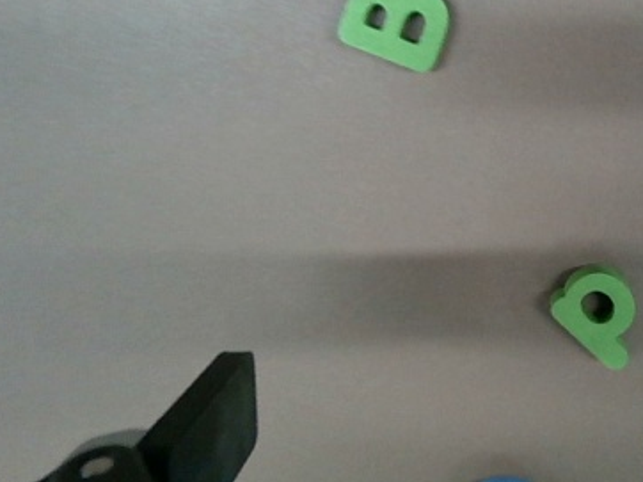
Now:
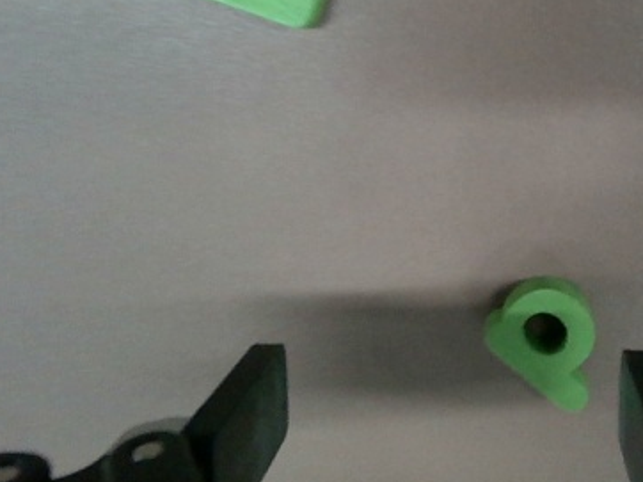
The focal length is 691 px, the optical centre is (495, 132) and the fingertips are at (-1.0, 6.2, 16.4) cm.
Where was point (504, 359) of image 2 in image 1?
[565, 326]
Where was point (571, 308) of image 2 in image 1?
[617, 288]
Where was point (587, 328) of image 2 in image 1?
[629, 304]
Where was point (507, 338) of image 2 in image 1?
[567, 310]
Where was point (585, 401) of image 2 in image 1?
[626, 361]
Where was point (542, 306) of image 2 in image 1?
[595, 286]
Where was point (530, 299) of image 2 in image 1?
[586, 281]
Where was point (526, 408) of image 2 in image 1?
[579, 365]
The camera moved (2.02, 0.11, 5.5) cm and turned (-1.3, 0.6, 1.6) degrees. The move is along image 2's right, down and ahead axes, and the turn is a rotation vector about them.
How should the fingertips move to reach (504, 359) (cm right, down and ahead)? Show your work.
Same point in image 1: (565, 326)
Lens distortion: small
Without the rotation = (565, 326) rotated by (1.3, -0.6, -1.6) degrees = (562, 307)
Disparity in x = 562 - 504 = 58 px
Pixels from centre = 562 - 495 = 67 px
Depth = (focal length · move right - pixels from centre · move ahead) / disparity = (691 · 2.02 - 67 · 5.5) / 58 = (1395.82 - 368.5) / 58 = 1027.32 / 58 = 17.7 cm
Right of the camera = (x - centre x) · depth / focal length = (504 - 495) · 17.7 / 691 = 0.2 cm
Down from the camera = (y - centre y) · depth / focal length = (359 - 132) · 17.7 / 691 = 5.8 cm
From the fingertips = (right, down, depth) - fingertips = (0.2, 5.8, 17.7) - (-1.0, 6.2, 16.4) = (1.2, -0.4, 1.3) cm
Between the fingers? maybe
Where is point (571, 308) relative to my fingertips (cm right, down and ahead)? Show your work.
Same point in image 1: (617, 288)
Lens distortion: small
Without the rotation = (617, 288) rotated by (1.3, -0.6, -1.6) degrees = (613, 268)
Disparity in x = 613 - 571 = 42 px
Pixels from centre = 613 - 495 = 118 px
Depth = (focal length · move right - pixels from centre · move ahead) / disparity = (691 · 2.02 - 118 · 5.5) / 42 = (1395.82 - 649) / 42 = 746.82 / 42 = 17.8 cm
Right of the camera = (x - centre x) · depth / focal length = (571 - 495) · 17.8 / 691 = 2.0 cm
Down from the camera = (y - centre y) · depth / focal length = (308 - 132) · 17.8 / 691 = 4.5 cm
From the fingertips = (right, down, depth) - fingertips = (2.0, 4.5, 17.8) - (-1.0, 6.2, 16.4) = (3.0, -1.7, 1.4) cm
Between the fingers? no
